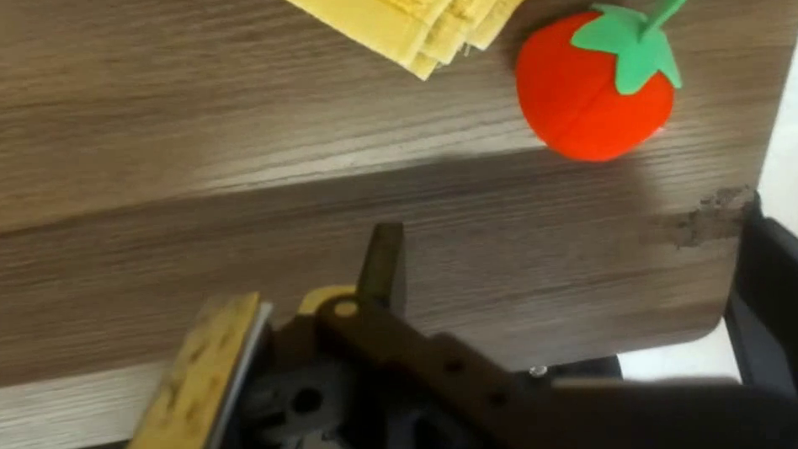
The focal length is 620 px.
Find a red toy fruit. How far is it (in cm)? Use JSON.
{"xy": [575, 95], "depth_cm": 20.9}
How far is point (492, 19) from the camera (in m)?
0.208
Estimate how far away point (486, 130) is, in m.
0.243
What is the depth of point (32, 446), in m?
0.319
